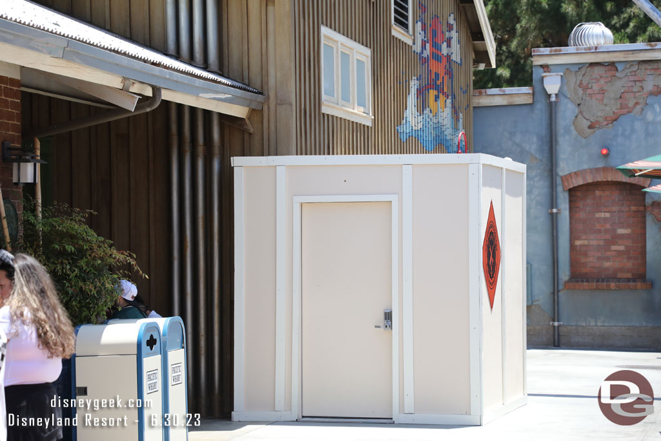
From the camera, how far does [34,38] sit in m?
6.23

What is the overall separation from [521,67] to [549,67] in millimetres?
14175

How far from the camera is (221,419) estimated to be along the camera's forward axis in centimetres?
928

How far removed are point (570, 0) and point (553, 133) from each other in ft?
44.1

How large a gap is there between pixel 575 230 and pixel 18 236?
39.0 feet

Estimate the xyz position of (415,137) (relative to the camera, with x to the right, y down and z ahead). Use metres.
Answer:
(1.38, -1.34, 13.91)

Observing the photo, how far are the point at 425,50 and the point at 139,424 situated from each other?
32.0 feet

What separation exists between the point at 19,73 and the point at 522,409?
20.9 ft

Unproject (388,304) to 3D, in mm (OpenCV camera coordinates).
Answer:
(600, 872, 8906)

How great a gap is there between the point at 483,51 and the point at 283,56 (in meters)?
10.5

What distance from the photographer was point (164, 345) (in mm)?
6957

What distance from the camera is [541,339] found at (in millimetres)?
16375

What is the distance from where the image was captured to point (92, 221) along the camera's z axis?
10.0 m

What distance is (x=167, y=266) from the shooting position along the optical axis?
31.9ft

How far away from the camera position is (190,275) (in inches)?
371

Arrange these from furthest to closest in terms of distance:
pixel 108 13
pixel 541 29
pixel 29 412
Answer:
pixel 541 29, pixel 108 13, pixel 29 412

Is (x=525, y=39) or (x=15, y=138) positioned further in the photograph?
(x=525, y=39)

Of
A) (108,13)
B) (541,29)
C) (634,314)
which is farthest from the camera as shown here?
(541,29)

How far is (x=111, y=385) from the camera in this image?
663cm

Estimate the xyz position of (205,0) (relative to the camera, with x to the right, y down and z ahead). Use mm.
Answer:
(-1409, -2483, 9672)

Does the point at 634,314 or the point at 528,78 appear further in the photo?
the point at 528,78

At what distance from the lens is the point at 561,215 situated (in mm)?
16250

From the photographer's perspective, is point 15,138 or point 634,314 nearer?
point 15,138
